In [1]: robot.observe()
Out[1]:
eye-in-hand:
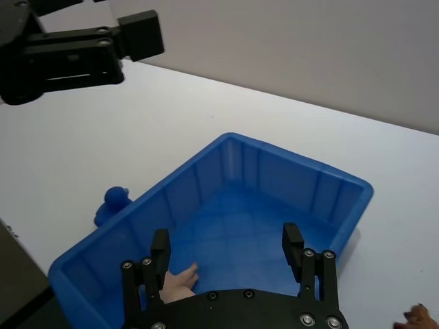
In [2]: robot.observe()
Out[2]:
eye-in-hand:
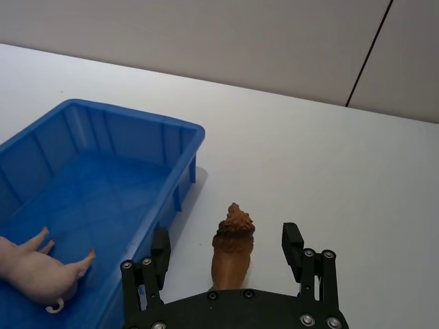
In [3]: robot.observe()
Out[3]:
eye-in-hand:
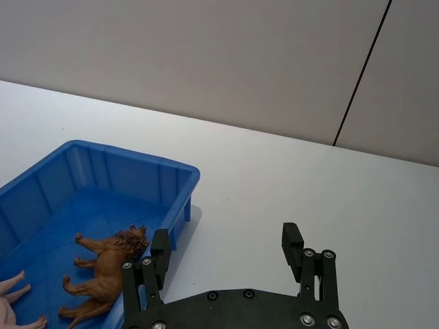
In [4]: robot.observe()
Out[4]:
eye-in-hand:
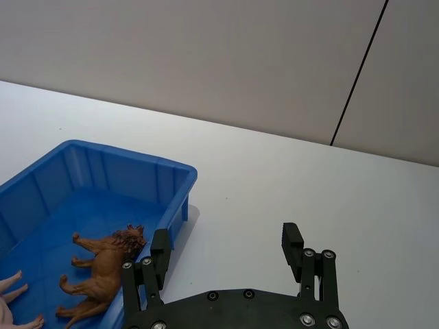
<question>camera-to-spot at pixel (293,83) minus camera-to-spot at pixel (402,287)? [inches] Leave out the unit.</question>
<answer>7.6</answer>
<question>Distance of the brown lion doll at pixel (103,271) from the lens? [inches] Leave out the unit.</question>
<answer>10.1</answer>
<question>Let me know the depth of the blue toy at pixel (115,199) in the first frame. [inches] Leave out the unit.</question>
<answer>12.4</answer>
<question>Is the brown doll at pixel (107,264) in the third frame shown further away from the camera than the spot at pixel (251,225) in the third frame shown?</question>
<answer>No.</answer>
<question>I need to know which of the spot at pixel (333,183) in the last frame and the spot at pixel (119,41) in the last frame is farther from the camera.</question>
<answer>spot at pixel (119,41) in the last frame</answer>
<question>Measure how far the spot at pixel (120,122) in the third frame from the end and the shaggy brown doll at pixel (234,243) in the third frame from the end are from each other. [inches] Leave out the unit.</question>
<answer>8.0</answer>
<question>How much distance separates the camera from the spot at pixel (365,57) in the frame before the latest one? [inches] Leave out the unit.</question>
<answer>17.6</answer>
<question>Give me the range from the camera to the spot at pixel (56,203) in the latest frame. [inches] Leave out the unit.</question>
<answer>13.3</answer>
